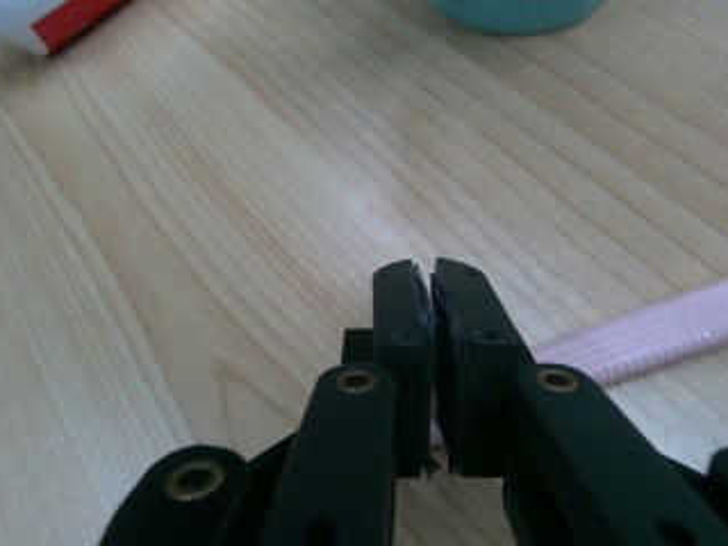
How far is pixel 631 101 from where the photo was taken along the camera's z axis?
131 millimetres

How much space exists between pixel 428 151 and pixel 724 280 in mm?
78

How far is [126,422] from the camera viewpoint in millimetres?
123

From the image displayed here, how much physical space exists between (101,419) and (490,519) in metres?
0.096

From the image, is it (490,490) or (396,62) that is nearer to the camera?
(490,490)

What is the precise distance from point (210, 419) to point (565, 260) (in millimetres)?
93

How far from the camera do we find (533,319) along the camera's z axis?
11.3 centimetres

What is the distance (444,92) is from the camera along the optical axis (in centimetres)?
14.5

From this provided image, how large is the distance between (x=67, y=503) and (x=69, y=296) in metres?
0.055

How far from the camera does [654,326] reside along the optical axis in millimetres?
107

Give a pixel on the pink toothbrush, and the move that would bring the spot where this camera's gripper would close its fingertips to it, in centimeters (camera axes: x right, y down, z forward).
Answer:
(720,310), offset (6.5, 0.2, -0.7)

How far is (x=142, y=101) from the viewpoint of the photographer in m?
0.169

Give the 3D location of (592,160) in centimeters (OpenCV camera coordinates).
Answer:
(6.0, -2.9, 12.6)

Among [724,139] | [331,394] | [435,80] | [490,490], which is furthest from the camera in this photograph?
[435,80]

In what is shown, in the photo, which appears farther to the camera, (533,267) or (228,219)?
(228,219)

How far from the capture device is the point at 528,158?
0.428ft

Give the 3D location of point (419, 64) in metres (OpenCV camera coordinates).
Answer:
(0.017, -0.064, 0.151)

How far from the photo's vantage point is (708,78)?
0.129 metres
